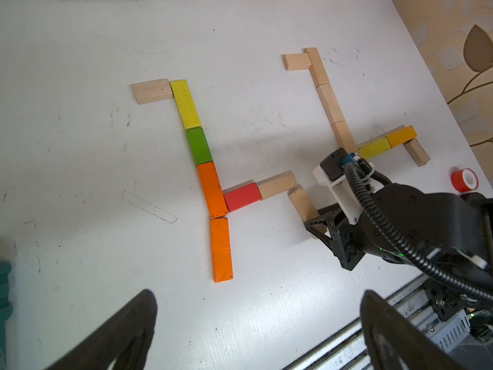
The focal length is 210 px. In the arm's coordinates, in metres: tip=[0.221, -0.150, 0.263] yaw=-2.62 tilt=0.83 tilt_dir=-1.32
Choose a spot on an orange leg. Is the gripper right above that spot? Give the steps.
Orange leg: pixel (222, 250)
Going straight down, the gripper lands at: (215, 271)
Gap right in the image ~ 0.007 m
Gap up in the image ~ 0.028 m
Image right, in the arm's axes = (cos(yaw), sin(yaw)) = (cos(-2.62), sin(-2.62)) = (-0.867, -0.498)
Image up, in the arm's axes = (-sin(yaw), cos(yaw)) = (0.498, -0.867)
Move = gap right * image right + gap up * image up = 0.007 * (-0.867, -0.498) + 0.028 * (0.498, -0.867) = (0.008, -0.028) m
Goal = tip + move = (0.221, -0.150) + (0.008, -0.028) = (0.229, -0.178) m
Length of the move = sqrt(0.008**2 + (-0.028)**2) = 0.029 m
Lined up (within 0.02 m)? 0.029 >= 0.02, so no
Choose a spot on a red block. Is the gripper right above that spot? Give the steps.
Red block: pixel (242, 196)
Going straight down, the gripper lands at: (215, 271)
Gap right in the image ~ 0.035 m
Gap up in the image ~ 0.110 m
Image right, in the arm's axes = (cos(yaw), sin(yaw)) = (cos(-2.62), sin(-2.62)) = (-0.867, -0.498)
Image up, in the arm's axes = (-sin(yaw), cos(yaw)) = (0.498, -0.867)
Move = gap right * image right + gap up * image up = 0.035 * (-0.867, -0.498) + 0.110 * (0.498, -0.867) = (0.024, -0.113) m
Goal = tip + move = (0.221, -0.150) + (0.024, -0.113) = (0.245, -0.263) m
Length of the move = sqrt(0.024**2 + (-0.113)**2) = 0.116 m
Lined up (within 0.02 m)? 0.116 >= 0.02, so no
